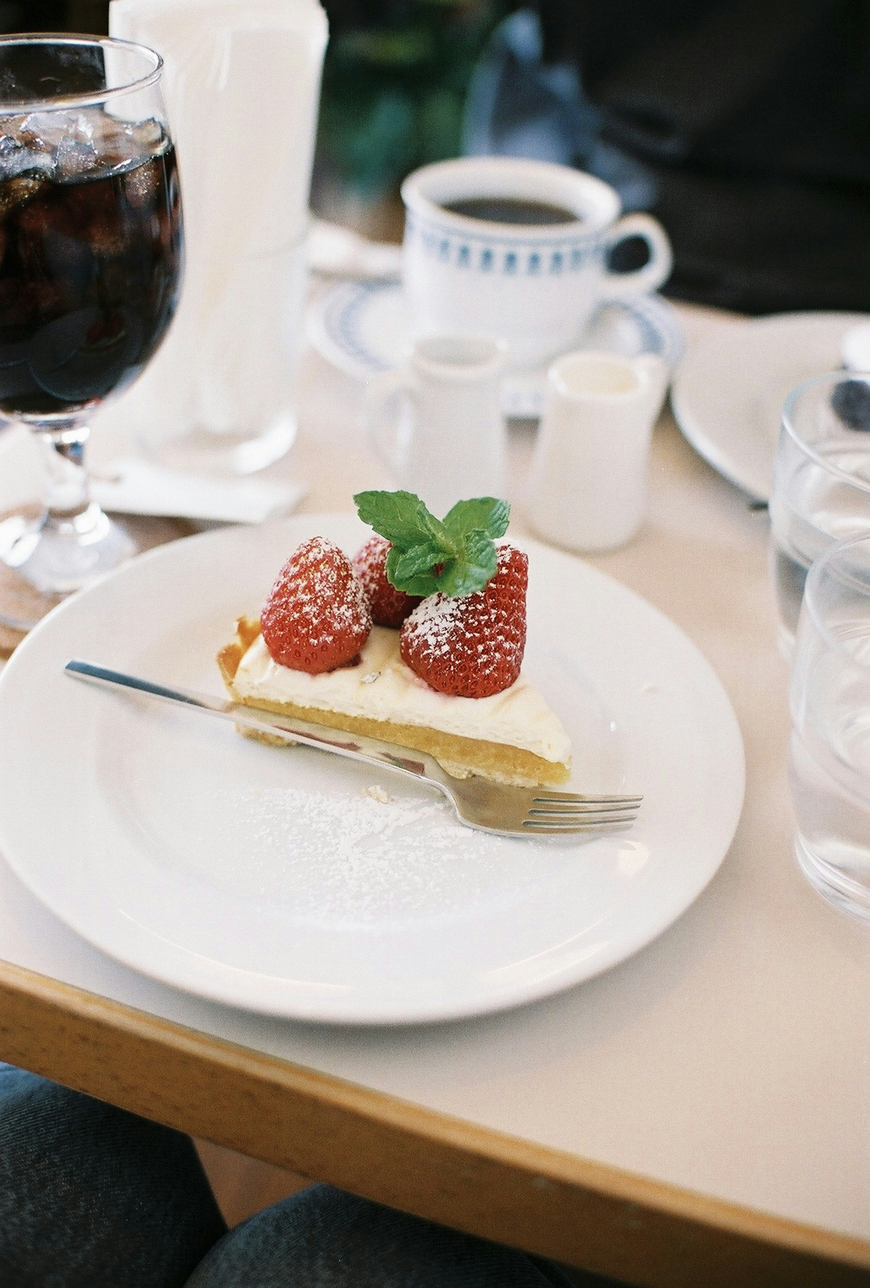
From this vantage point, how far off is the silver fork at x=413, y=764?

0.430 m.

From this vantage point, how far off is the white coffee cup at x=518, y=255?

0.568 m.

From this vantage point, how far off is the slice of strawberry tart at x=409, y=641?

0.434 m.

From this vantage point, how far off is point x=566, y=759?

0.424 m.

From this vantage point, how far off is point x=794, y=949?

0.393 m.

